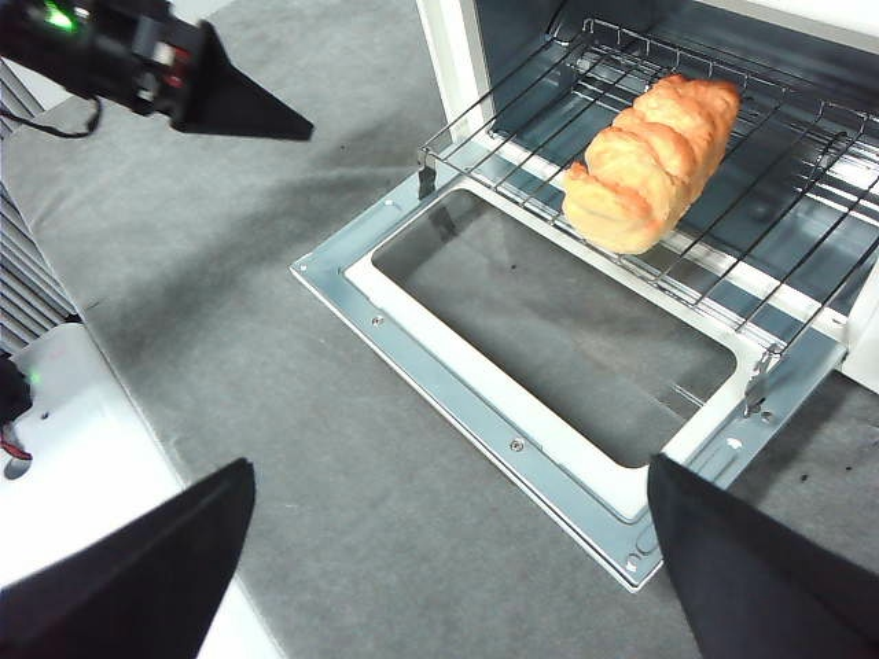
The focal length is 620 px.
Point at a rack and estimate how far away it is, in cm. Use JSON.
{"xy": [771, 254], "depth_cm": 37.9}
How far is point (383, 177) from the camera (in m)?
0.521
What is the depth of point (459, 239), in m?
0.465
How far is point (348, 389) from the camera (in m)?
0.408
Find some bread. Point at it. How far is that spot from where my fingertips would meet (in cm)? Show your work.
Where the fingertips would meet: pixel (455, 476), depth ≈ 12.3 cm
Bread: pixel (651, 161), depth ≈ 29.3 cm
Ahead = object depth - fingertip depth = 29.3 - 12.3 = 17.0 cm
Right of the fingertips ≈ 9.4 cm
Down from the fingertips ≈ -10.8 cm
Total distance = sqrt(ahead^2 + right^2 + down^2) = sqrt(17.0^2 + 9.4^2 + (-10.8)^2) = 22.2 cm
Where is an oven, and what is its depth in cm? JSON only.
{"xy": [581, 360], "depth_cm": 38.5}
